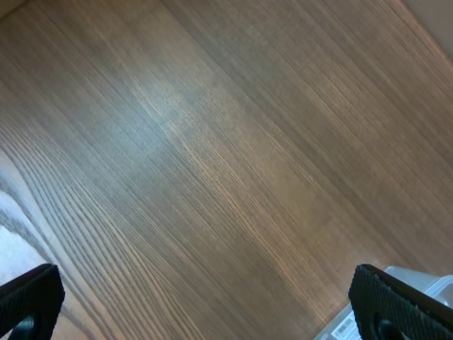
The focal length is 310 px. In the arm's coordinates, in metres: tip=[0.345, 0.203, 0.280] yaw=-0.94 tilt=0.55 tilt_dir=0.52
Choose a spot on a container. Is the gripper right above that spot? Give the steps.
Container: pixel (450, 289)
Where the gripper would land: (192, 219)
Error right in the picture ~ 0.265 m
Error up in the picture ~ -0.065 m
Picture right, in the arm's axes = (cos(yaw), sin(yaw)) = (cos(-0.94), sin(-0.94)) = (0.590, -0.808)
Picture up, in the arm's axes = (-sin(yaw), cos(yaw)) = (0.808, 0.590)
Move = error right * picture right + error up * picture up = 0.265 * (0.590, -0.808) + (-0.065) * (0.808, 0.590) = (0.104, -0.252) m
Target = tip + move = (0.345, 0.203) + (0.104, -0.252) = (0.449, -0.049) m
Distance to move = sqrt(0.104**2 + (-0.252)**2) = 0.273 m
Lined up (within 0.02 m)? 0.273 >= 0.02, so no
